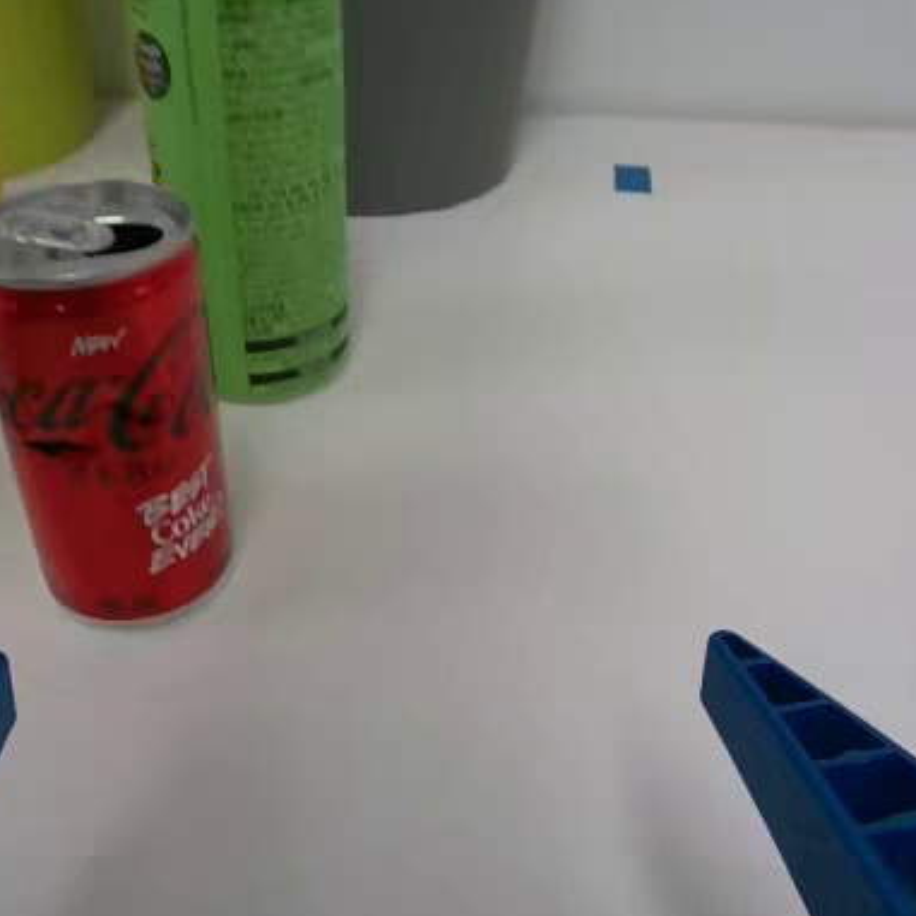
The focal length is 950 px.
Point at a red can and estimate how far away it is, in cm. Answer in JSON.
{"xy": [102, 407], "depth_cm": 20.7}
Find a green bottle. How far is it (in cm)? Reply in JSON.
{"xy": [246, 133], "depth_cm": 27.6}
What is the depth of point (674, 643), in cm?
24.2
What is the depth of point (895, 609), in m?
0.250
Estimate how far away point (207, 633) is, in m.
0.247
